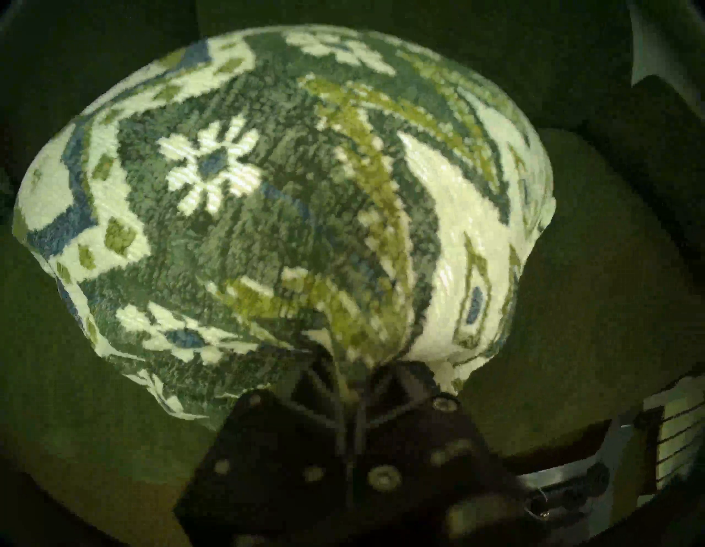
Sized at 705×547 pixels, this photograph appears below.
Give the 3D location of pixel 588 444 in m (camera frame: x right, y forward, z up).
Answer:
(0.714, 0.629, -0.511)

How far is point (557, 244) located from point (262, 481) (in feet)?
1.375

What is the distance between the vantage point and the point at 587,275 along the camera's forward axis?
0.311m

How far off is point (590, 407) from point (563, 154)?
0.455 m

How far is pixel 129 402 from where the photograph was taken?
23.4 centimetres

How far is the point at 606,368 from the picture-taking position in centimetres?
26.5

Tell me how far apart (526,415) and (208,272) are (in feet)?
1.069

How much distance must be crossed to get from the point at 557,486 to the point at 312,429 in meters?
0.842

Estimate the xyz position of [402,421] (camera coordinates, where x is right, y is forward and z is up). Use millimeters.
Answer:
(14, 70, -40)

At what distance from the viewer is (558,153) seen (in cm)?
45.6

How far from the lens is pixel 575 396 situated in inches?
10.22

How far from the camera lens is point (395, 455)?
5.8 centimetres

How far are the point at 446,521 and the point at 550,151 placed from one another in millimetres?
622

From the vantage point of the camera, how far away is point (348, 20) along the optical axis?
0.368 meters

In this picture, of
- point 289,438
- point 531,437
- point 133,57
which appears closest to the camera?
point 289,438

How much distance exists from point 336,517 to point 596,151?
766mm

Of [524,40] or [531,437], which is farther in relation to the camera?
[524,40]

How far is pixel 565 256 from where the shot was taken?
1.065 feet

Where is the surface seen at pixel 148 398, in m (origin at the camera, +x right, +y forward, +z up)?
(-0.206, 0.237, -0.125)

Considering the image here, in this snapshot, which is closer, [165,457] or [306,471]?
[306,471]

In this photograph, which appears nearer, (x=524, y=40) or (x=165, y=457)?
(x=165, y=457)

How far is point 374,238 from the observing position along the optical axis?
0.258 feet

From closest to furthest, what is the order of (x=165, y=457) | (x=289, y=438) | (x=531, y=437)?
1. (x=289, y=438)
2. (x=165, y=457)
3. (x=531, y=437)
